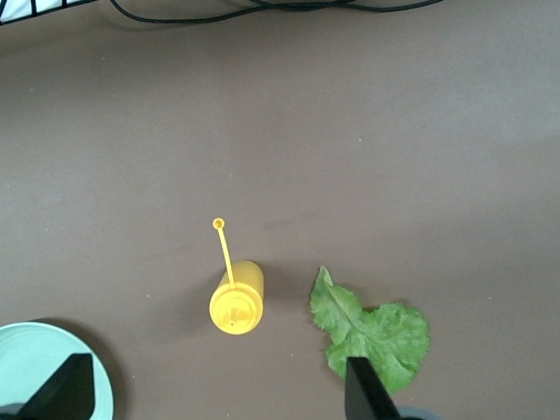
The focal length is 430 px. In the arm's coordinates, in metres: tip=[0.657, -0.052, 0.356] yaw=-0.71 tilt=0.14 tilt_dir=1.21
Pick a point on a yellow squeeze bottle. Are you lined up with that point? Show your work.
Yellow squeeze bottle: at (238, 299)
Going straight down, the gripper lands at: (253, 266)
Offset right in the image ≈ -0.009 m
Offset up in the image ≈ -0.014 m
Image right, in the arm's axes = (cos(yaw), sin(yaw)) = (cos(-0.71), sin(-0.71)) = (0.758, -0.652)
Image up, in the arm's axes = (-sin(yaw), cos(yaw)) = (0.652, 0.758)
Move = offset right × image right + offset up × image up = -0.009 × (0.758, -0.652) + (-0.014) × (0.652, 0.758) = (-0.016, -0.005) m
New position = tip + move = (0.657, -0.052) + (-0.016, -0.005) = (0.641, -0.057) m
Distance to move = √((-0.016)² + (-0.005)²) = 0.017 m
Lined up (within 0.02 m)? 0.017 < 0.02, so yes
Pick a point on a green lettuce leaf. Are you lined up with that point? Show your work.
Green lettuce leaf: at (388, 335)
Going straight down, the gripper lands at: (253, 266)
Offset right in the image ≈ 0.157 m
Offset up in the image ≈ -0.086 m
Image right, in the arm's axes = (cos(yaw), sin(yaw)) = (cos(-0.71), sin(-0.71)) = (0.758, -0.652)
Image up, in the arm's axes = (-sin(yaw), cos(yaw)) = (0.652, 0.758)
Move = offset right × image right + offset up × image up = 0.157 × (0.758, -0.652) + (-0.086) × (0.652, 0.758) = (0.063, -0.168) m
New position = tip + move = (0.657, -0.052) + (0.063, -0.168) = (0.720, -0.220) m
Distance to move = √(0.063² + (-0.168)²) = 0.179 m
Lined up (within 0.02 m)? 0.179 ≥ 0.02, so no
